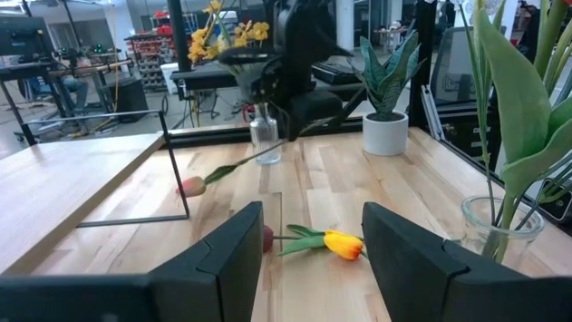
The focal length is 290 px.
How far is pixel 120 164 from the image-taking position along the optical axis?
34.3 cm

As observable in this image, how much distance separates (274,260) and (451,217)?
0.280 m

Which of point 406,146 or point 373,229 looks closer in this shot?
point 373,229

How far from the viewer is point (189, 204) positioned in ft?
1.798

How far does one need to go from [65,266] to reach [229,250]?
490 millimetres

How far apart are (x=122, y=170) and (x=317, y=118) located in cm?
24.9

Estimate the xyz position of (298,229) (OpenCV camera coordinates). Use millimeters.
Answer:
(19, 103, 441)

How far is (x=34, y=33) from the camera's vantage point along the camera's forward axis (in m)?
3.194

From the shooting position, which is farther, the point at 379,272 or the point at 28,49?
the point at 28,49

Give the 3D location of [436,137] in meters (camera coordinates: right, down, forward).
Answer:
(0.374, -0.059, 0.724)

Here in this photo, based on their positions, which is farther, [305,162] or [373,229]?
[305,162]

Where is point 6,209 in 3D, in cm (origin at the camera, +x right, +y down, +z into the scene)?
(-25.5, 4.5, 26.6)

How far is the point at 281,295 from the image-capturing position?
34.5 cm

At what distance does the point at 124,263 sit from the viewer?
41.7 centimetres

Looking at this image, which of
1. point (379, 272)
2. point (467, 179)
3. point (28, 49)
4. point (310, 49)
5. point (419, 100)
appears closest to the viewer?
point (379, 272)

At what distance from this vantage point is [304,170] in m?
0.632

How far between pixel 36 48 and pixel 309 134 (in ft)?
12.663

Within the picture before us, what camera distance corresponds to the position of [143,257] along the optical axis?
0.425 meters

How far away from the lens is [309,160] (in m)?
0.678

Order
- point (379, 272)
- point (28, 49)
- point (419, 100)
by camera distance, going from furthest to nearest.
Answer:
point (28, 49) → point (419, 100) → point (379, 272)

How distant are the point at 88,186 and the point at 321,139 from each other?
0.585 m

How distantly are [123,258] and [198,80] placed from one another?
2.736 ft

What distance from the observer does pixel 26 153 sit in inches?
16.25
